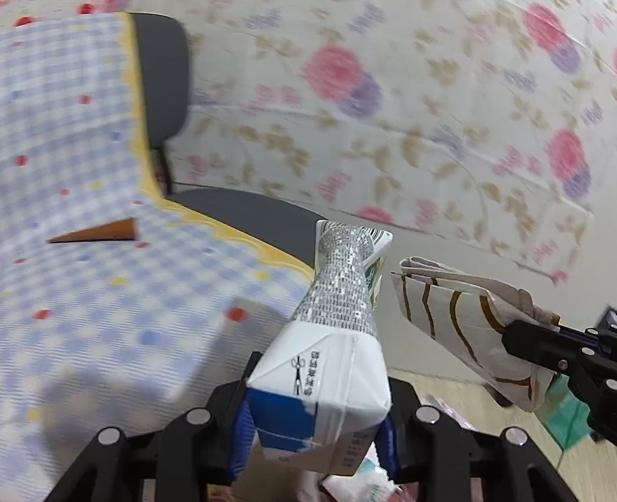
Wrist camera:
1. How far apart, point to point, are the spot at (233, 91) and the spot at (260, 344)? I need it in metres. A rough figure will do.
~0.53 m.
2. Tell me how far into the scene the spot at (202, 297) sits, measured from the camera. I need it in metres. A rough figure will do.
~0.24 m.
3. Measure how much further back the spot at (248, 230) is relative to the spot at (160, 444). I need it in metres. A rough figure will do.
~0.30 m.
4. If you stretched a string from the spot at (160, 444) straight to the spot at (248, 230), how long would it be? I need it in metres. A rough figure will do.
~0.31 m.
